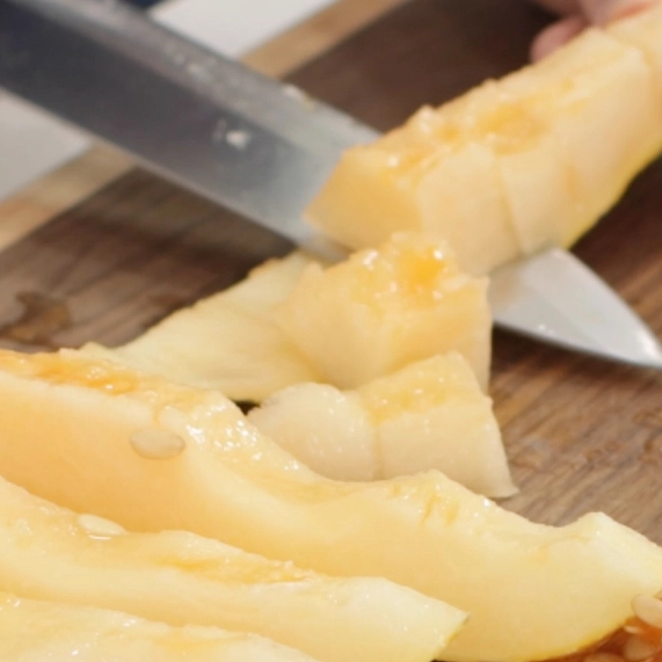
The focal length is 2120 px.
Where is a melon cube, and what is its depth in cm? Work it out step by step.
Pixel: (394, 427)
Endpoints: (249, 417), (501, 436)
Size in pixels = √((501 − 249)² + (436 − 417)²) = 253 px
Actual size ≈ 4.8 cm
Depth = focal length × actual size ÷ size in pixels = 2120 × 4.8 ÷ 253 = 40.2 cm
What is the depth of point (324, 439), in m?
0.402
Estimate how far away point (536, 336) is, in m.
0.441
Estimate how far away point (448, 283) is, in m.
0.423
